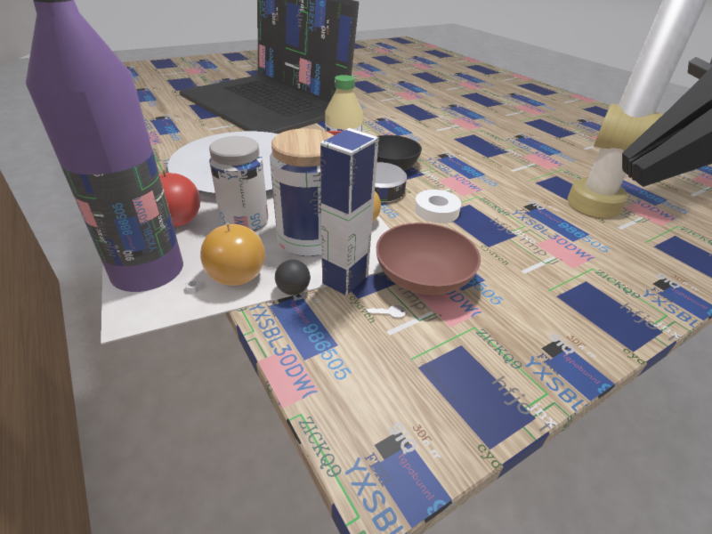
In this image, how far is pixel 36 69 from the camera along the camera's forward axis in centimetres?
36.7

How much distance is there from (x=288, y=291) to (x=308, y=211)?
0.340 ft

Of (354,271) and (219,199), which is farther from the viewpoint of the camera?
(219,199)

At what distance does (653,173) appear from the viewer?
0.275 m

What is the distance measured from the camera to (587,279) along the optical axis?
571 mm

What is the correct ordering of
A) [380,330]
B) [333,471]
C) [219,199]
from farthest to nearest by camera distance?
1. [219,199]
2. [380,330]
3. [333,471]

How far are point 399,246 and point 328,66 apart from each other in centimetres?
61.8

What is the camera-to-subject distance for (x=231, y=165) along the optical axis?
0.551 m

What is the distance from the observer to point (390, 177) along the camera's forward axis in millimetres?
695

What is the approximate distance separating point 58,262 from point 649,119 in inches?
74.06

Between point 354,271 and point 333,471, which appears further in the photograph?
point 354,271

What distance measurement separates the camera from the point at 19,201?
1.967m

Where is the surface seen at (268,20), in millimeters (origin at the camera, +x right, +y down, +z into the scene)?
(-224, -629, 1093)

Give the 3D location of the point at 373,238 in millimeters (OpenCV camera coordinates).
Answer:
(25, -42, 621)

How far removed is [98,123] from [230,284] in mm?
211

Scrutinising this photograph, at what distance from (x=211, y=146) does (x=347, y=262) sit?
0.805 ft

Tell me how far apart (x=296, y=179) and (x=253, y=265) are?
4.47 inches

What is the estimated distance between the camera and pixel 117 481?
1.025m

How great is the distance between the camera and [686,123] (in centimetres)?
27.0

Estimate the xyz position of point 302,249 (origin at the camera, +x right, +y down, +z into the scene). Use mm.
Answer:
(-71, -23, 567)

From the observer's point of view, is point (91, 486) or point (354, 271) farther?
point (91, 486)

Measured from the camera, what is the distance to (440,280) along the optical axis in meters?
0.547

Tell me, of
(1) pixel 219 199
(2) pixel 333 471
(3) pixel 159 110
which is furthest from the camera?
(3) pixel 159 110
